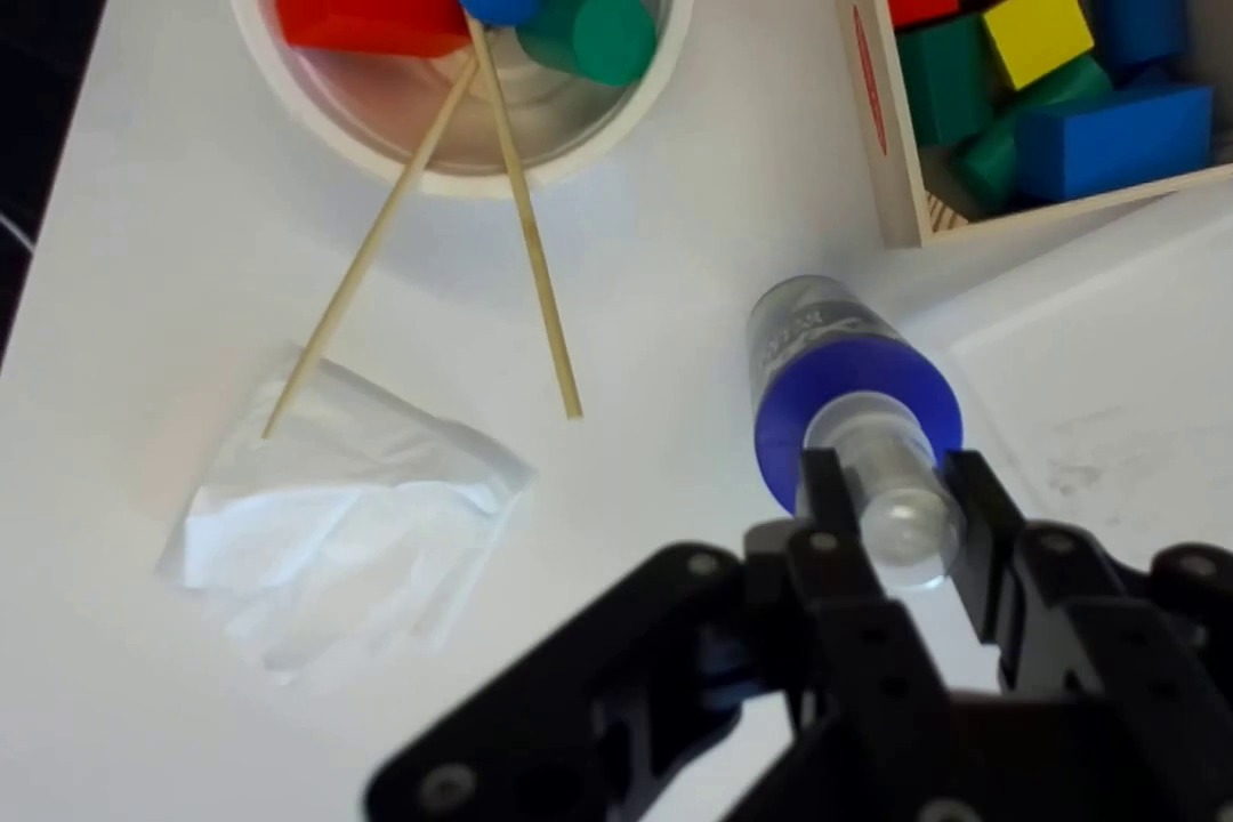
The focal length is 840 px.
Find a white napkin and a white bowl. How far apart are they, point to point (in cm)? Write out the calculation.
White napkin: pixel (337, 532), depth ≈ 34.6 cm
White bowl: pixel (362, 98), depth ≈ 29.8 cm
Gap in the image plane ≈ 16.4 cm
Depth gap = 34.6 - 29.8 = 4.8 cm
Straight-line distance = √(gap in the image plane² + depth gap²) = √(16.4² + 4.8²) = 17.1 cm
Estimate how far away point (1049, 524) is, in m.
0.132
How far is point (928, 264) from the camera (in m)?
0.354
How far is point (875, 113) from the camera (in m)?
0.321
